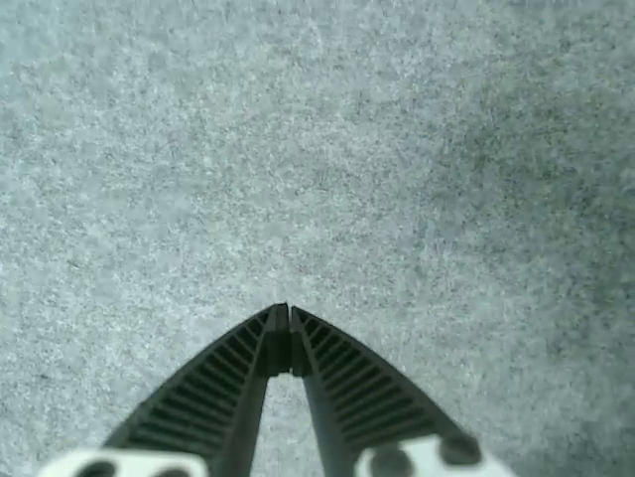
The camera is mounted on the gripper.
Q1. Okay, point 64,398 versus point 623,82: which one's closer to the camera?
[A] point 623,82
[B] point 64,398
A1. [A]

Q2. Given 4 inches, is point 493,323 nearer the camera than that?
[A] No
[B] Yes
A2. [A]

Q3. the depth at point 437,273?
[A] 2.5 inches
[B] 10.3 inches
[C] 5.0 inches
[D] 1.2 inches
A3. [B]

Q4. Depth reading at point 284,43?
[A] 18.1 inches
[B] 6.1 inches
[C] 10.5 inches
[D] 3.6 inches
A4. [C]

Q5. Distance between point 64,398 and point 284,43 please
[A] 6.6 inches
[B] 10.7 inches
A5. [B]

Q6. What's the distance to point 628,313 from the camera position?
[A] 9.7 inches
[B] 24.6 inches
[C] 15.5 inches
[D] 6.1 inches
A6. [A]

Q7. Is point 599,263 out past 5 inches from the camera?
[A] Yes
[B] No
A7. [A]

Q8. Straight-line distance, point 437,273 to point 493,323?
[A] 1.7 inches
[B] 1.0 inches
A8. [A]

